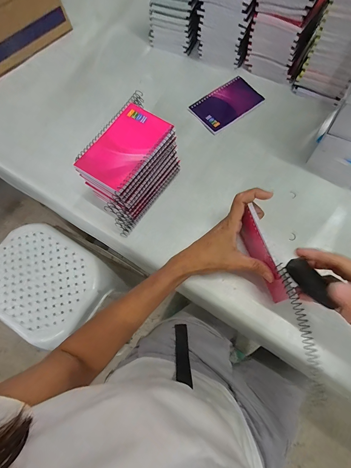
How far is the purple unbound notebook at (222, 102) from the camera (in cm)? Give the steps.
Edge pixels: (200, 121), (251, 87)
Real size ≈ 12.3 cm
Size in the image = √((251 − 200)² + (121 − 87)²) = 61 px
Focal length ≈ 250 px
Distance from the camera = focal length × real size ÷ size in the image = 250 × 12.3 ÷ 61 = 50.4 cm
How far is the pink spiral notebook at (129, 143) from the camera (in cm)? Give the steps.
Edge pixels: (154, 115), (90, 184)
Real size ≈ 13.2 cm
Size in the image = √((154 − 90)² + (184 − 115)²) = 94 px
Distance from the camera = focal length × real size ÷ size in the image = 250 × 13.2 ÷ 94 = 35.1 cm
